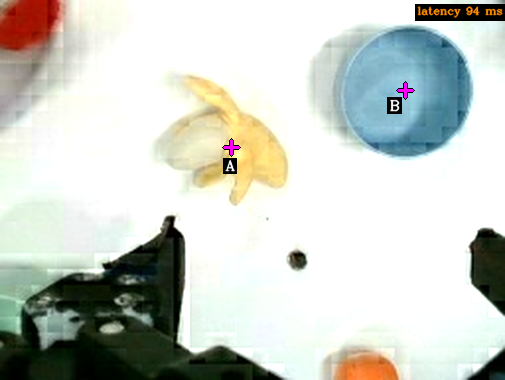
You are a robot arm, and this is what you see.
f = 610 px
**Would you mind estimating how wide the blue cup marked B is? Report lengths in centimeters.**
11.0 cm

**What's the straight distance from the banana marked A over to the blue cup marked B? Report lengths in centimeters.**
15.7 cm

